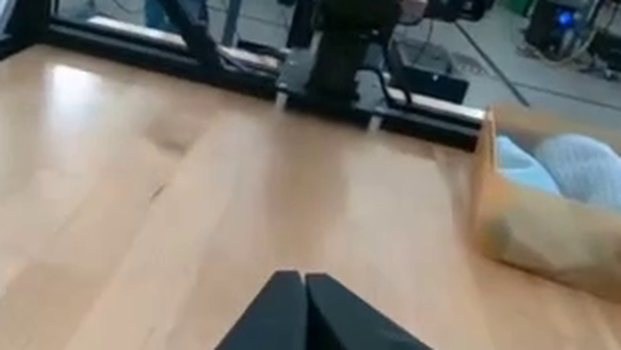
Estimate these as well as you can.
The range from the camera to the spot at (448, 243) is 21.4 inches.
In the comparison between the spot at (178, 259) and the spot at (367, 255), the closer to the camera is the spot at (178, 259).
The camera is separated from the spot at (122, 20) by 33.1 inches.
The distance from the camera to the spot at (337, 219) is 20.8 inches.
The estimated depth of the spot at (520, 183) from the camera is 20.0 inches.
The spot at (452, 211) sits 23.8 inches from the camera.
